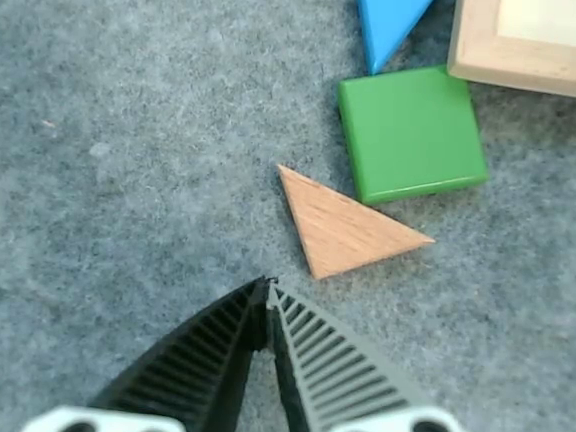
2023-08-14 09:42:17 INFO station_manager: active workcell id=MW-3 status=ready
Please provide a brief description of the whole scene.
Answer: Several geometric pieces, including a green square, a blue piece and a tan triangle, lie on a mottled grey surface. Part of a pale, raised-edge frame or tray is visible at the upper right. Two dark, ribbed fingers extend into view from the bottom.
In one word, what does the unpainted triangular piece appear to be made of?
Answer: Wood
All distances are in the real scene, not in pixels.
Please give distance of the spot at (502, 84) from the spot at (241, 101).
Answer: ~7.6cm
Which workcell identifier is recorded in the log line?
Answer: The recorded workcell identifier is MW-3.
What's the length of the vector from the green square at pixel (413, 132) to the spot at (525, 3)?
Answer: ~5.2cm
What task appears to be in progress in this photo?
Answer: Picking up or sorting shaped blocks
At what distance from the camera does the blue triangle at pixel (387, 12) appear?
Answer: ~13.1cm
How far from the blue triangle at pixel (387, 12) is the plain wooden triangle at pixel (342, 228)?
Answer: ~6.3cm
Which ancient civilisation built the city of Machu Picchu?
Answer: The Inca civilisation
